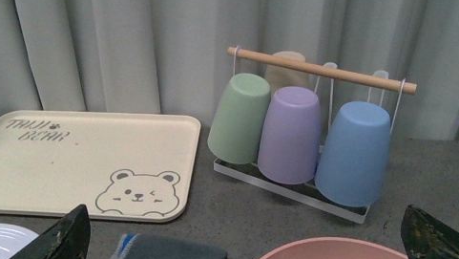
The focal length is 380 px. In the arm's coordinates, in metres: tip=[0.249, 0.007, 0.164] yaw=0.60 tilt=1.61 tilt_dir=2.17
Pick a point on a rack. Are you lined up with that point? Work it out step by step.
Rack: pixel (321, 70)
Where the gripper would land, going straight down: below the image
Offset right in the image ~ 0.142 m
Offset up in the image ~ 0.407 m
Image right, in the arm's axes = (cos(yaw), sin(yaw)) = (cos(0.60), sin(0.60)) = (0.825, 0.565)
Image up, in the arm's axes = (-sin(yaw), cos(yaw)) = (-0.565, 0.825)
Move = offset right * image right + offset up * image up = 0.142 * (0.825, 0.565) + 0.407 * (-0.565, 0.825) = (-0.113, 0.416) m
Target = tip + move = (0.249, 0.007) + (-0.113, 0.416) = (0.136, 0.423) m
Distance to move = sqrt((-0.113)**2 + 0.416**2) = 0.431 m
Lined up (within 0.02 m)? 0.431 >= 0.02, so no
